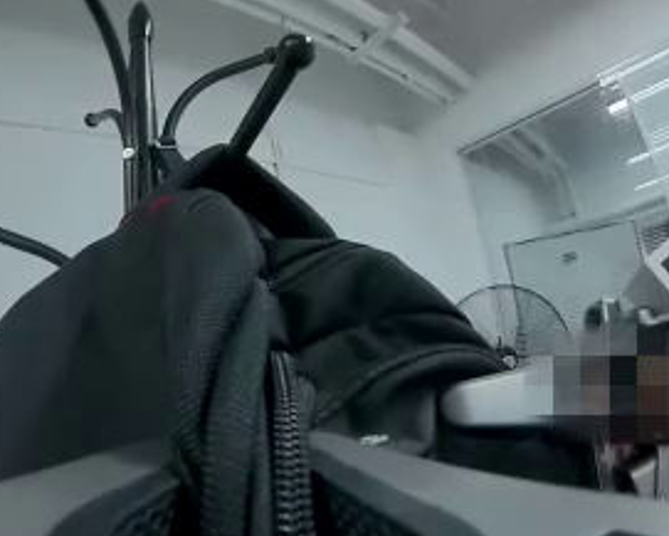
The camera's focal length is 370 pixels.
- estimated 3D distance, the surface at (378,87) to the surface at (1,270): 2.56 m.
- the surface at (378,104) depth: 2.50 m.
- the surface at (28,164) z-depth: 0.93 m.
